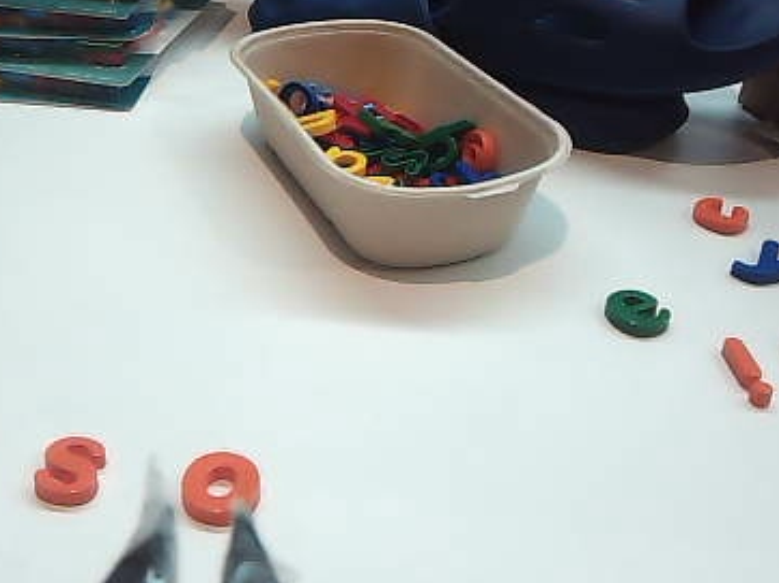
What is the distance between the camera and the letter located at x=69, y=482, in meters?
0.305 m

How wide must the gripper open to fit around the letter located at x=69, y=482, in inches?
0.7 in

